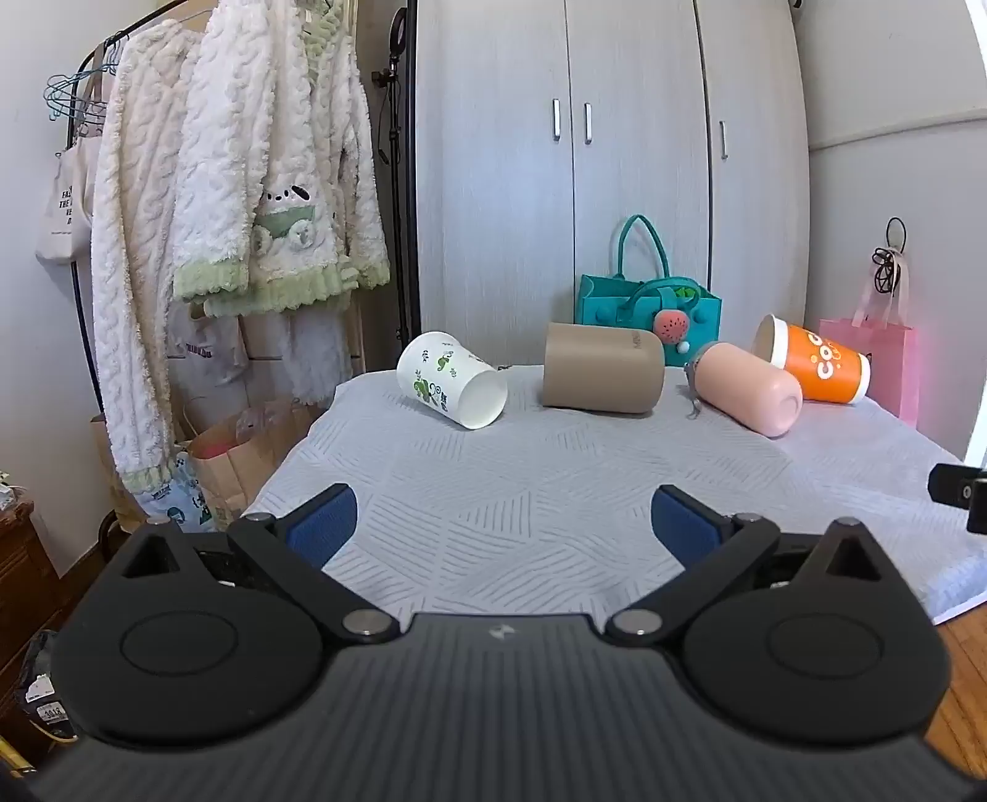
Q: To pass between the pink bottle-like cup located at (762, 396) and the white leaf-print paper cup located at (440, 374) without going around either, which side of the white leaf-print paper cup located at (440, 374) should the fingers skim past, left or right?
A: right
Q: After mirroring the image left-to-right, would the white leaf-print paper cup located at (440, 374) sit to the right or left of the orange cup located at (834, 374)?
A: right
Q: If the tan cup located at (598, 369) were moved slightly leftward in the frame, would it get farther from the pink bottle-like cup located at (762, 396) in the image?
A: yes
